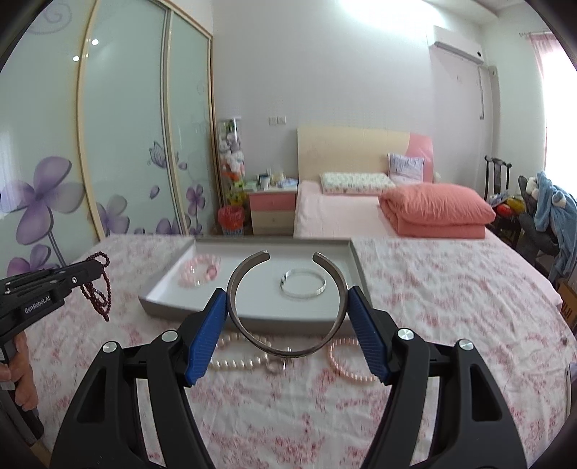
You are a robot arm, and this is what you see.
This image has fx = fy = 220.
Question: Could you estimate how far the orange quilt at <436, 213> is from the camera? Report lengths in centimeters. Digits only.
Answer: 101.0

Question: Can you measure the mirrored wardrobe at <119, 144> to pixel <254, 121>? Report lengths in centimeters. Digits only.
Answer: 146.0

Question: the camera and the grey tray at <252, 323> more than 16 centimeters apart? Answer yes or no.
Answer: Yes.

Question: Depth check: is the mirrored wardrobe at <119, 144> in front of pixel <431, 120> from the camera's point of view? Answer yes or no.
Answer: Yes.

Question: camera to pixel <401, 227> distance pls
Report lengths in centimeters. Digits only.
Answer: 113.6

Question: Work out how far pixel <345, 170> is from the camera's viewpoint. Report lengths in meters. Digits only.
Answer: 2.129

